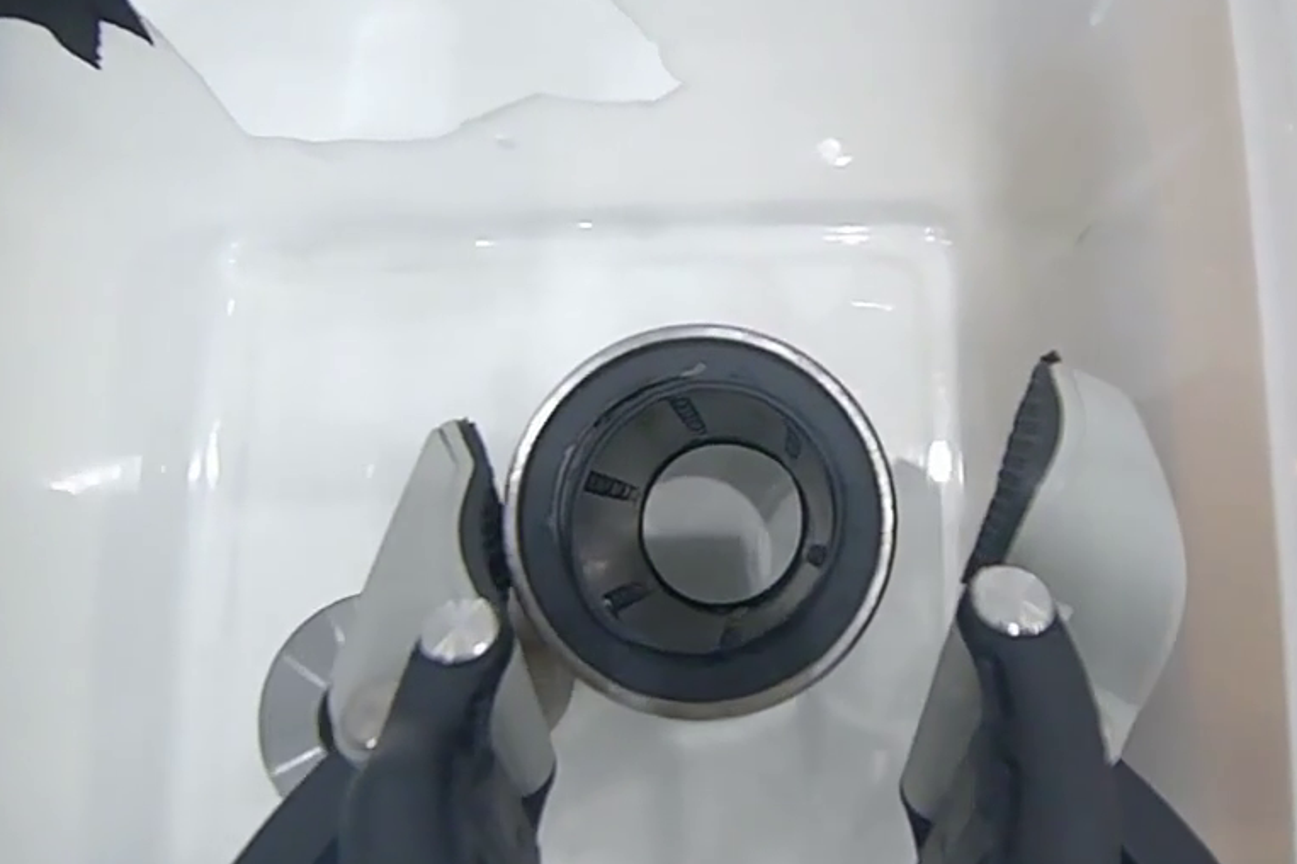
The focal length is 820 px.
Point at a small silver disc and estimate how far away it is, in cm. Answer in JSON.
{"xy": [294, 711], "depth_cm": 12.4}
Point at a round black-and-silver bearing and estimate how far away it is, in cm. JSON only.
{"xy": [609, 575], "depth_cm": 10.6}
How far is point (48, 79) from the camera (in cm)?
18.4
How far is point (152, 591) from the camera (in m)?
0.177
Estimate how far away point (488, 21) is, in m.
0.119
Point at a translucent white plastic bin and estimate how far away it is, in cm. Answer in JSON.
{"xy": [1289, 271], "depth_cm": 8.3}
